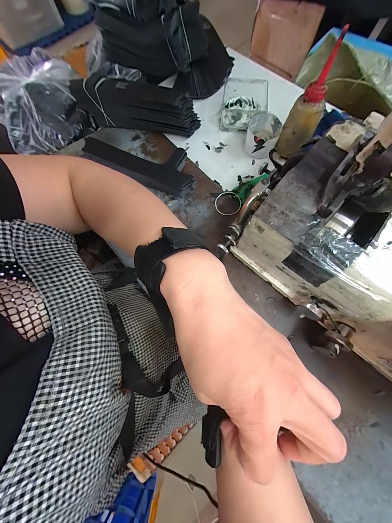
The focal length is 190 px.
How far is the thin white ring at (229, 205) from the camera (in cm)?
40.8
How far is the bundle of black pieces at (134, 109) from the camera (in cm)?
43.0
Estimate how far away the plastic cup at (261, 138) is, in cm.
42.6
